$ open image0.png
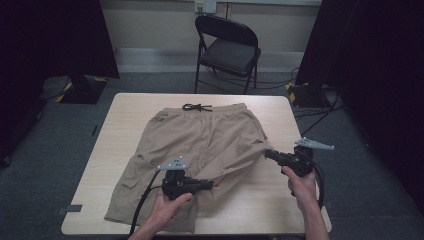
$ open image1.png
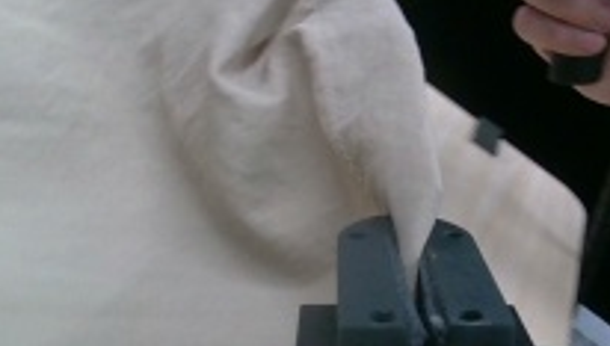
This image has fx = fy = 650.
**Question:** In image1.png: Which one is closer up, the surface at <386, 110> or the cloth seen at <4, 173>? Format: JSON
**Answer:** {"answer": "surface at <386, 110>"}

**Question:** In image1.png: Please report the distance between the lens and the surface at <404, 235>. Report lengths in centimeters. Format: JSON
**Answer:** {"answer_cm": 11.2}

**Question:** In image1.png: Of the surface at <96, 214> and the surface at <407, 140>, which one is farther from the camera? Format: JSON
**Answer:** {"answer": "surface at <96, 214>"}

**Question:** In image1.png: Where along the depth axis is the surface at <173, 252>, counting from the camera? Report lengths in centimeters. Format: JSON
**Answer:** {"answer_cm": 19.0}

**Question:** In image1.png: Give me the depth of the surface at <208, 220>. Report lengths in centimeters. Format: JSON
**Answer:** {"answer_cm": 19.9}

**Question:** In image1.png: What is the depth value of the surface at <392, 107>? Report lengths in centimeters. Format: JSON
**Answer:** {"answer_cm": 14.2}

